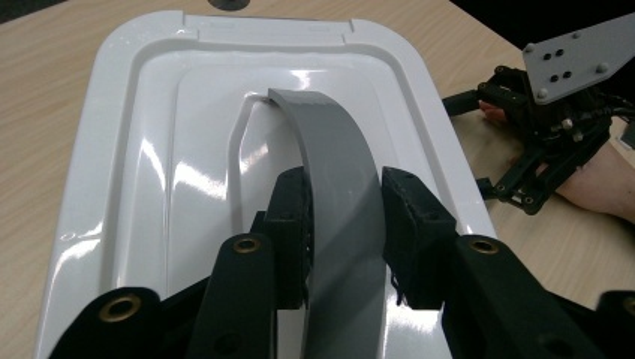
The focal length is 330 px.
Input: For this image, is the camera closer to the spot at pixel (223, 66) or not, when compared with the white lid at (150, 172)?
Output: no
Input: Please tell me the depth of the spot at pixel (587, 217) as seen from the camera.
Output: It's roughly 327 millimeters from the lens.
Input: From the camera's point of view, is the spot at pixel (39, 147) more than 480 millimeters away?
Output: no
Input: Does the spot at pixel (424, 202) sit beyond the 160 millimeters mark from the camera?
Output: no
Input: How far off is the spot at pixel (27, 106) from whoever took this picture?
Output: That's 271 millimeters.
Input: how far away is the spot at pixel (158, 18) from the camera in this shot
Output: 159 millimeters.
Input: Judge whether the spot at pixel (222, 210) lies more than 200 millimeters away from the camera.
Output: no
